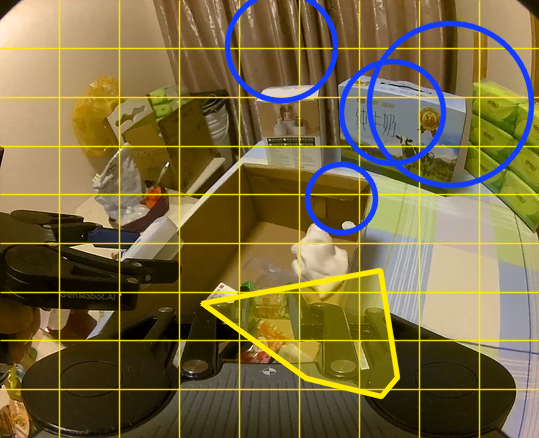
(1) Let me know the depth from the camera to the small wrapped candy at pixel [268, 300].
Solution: approximately 12.7 cm
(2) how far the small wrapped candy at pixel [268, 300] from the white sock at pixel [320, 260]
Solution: approximately 23.7 cm
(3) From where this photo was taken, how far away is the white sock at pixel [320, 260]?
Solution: approximately 35.2 cm
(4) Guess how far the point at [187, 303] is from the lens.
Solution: approximately 34.9 cm
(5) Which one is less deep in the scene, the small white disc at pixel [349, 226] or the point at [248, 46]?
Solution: the small white disc at pixel [349, 226]
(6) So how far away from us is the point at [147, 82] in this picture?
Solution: approximately 145.3 cm
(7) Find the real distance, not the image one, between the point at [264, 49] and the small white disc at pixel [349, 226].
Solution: approximately 134.8 cm
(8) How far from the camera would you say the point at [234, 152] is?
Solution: approximately 174.7 cm
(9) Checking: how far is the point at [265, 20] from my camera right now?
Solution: approximately 105.6 cm
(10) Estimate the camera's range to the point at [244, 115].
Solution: approximately 151.8 cm
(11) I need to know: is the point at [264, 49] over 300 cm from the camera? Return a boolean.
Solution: false
